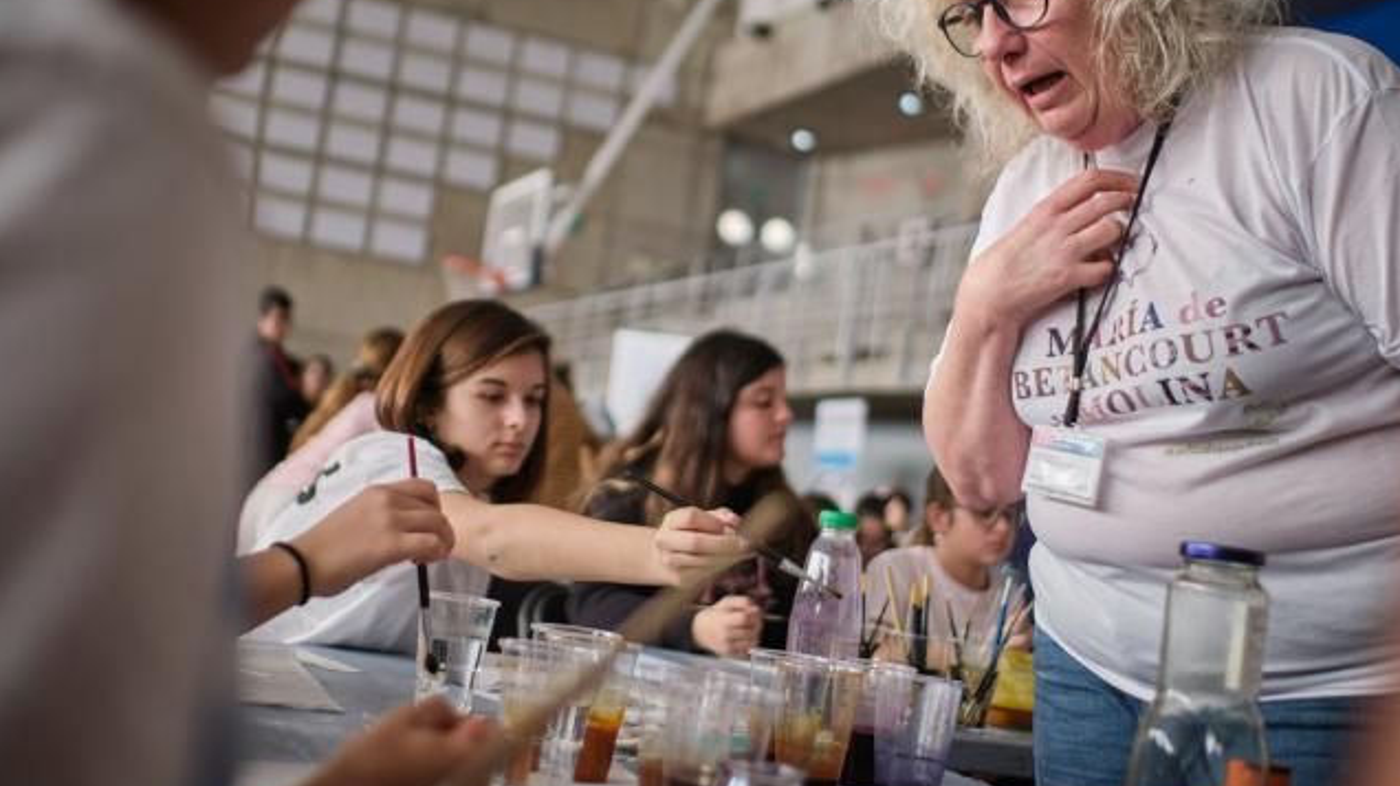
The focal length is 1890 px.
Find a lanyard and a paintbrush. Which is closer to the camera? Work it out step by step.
Lanyard: at (1108, 287), depth ≈ 167.2 cm
Paintbrush: at (586, 674), depth ≈ 100.9 cm
Comparison: 100.9 < 167.2
Closer: paintbrush
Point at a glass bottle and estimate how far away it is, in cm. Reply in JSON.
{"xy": [1209, 727], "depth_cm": 118.3}
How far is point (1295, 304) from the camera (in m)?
1.536
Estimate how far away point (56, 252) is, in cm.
69.0
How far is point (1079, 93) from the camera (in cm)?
175.8
